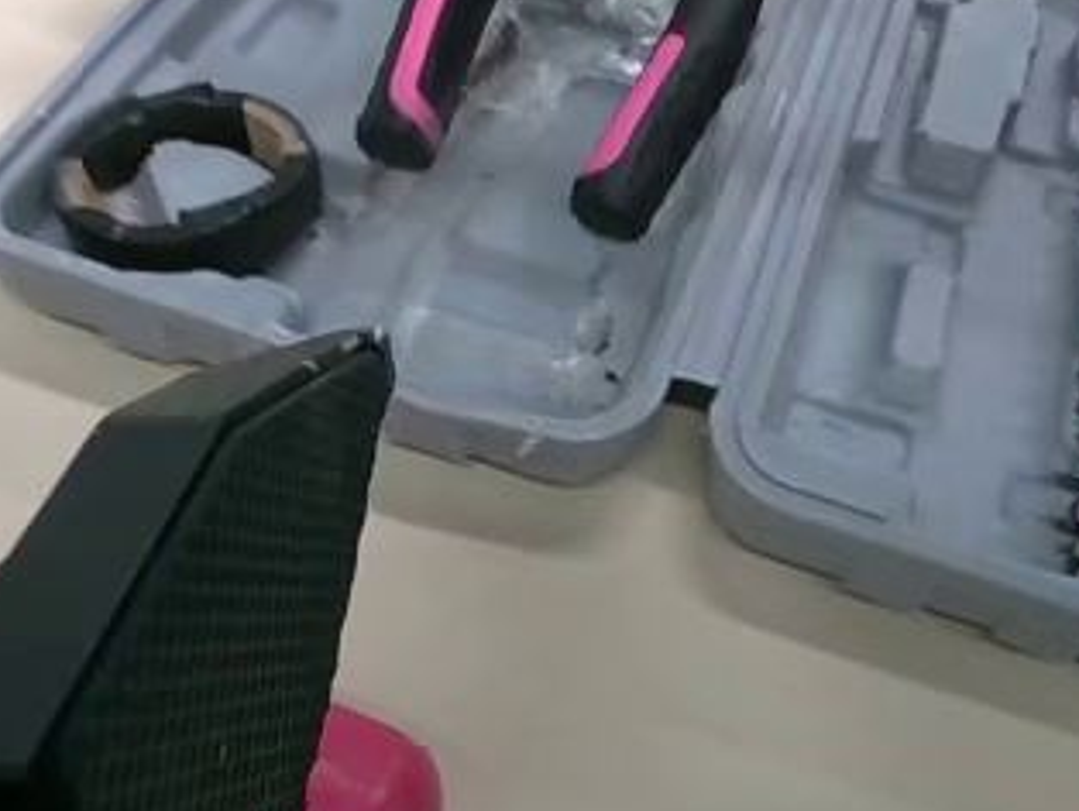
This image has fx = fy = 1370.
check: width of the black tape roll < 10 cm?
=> yep
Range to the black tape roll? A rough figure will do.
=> 22 cm
